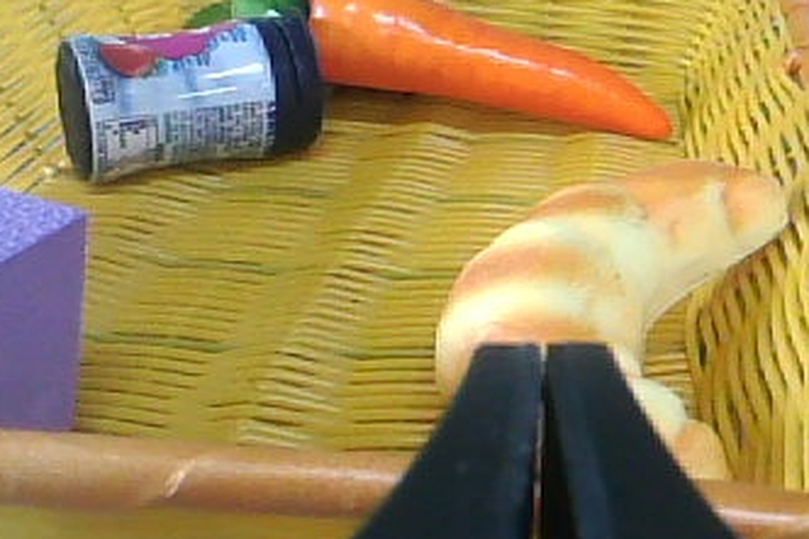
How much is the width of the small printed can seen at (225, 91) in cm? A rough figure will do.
Approximately 4 centimetres.
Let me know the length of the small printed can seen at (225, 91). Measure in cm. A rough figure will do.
Approximately 8 centimetres.
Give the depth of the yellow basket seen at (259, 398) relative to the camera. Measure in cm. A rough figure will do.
Approximately 30 centimetres.
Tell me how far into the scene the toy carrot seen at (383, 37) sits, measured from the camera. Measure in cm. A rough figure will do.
Approximately 43 centimetres.
